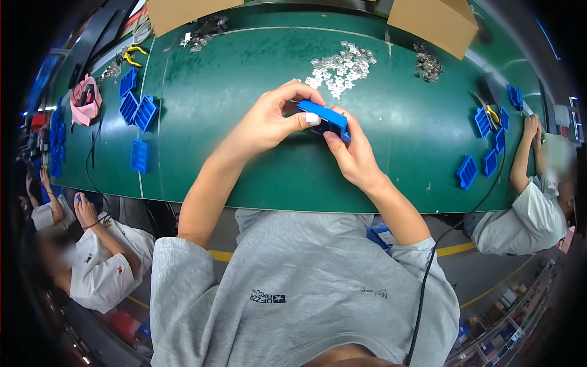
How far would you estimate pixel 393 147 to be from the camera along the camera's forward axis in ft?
1.087

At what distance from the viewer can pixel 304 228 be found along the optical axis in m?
0.429

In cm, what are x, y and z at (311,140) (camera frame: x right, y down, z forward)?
(1.4, -8.7, 33.2)

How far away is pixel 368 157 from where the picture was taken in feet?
0.830

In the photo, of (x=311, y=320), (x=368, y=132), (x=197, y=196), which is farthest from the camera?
(x=368, y=132)

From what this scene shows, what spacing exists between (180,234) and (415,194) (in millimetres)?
490

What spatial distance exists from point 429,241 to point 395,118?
0.262m

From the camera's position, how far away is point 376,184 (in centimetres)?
27.7

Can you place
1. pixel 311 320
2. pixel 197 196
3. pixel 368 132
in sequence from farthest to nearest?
1. pixel 368 132
2. pixel 197 196
3. pixel 311 320

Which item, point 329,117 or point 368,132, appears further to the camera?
point 368,132

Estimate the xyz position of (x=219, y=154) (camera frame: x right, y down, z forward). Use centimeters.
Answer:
(-11.6, -4.7, 23.8)

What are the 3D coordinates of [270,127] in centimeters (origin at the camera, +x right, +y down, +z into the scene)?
(-4.1, -7.6, 22.1)

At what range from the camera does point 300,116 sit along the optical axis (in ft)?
0.742

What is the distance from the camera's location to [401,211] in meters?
0.300

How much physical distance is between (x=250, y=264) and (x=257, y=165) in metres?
0.175

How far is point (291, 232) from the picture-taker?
1.298 feet

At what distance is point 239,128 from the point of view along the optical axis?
0.743 ft

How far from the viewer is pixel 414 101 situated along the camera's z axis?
0.314 meters

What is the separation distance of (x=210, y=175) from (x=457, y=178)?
0.514 meters

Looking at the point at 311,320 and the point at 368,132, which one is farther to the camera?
the point at 368,132

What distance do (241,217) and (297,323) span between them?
37.8cm

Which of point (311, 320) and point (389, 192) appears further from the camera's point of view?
point (389, 192)

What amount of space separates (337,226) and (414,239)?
20.4 cm
